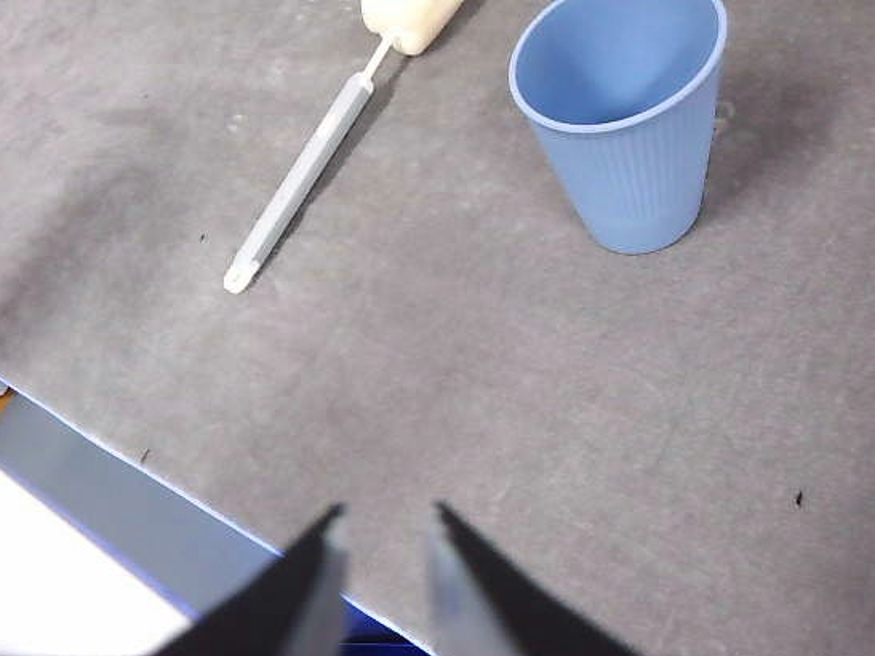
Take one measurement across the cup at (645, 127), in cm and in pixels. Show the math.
Physical span ~ 7.3 cm
Endpoints: (533, 127), (712, 127)
Apparent span = 712 - 533 = 179 px
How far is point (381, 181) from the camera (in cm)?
45.0
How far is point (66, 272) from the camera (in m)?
0.537
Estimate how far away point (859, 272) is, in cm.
31.7
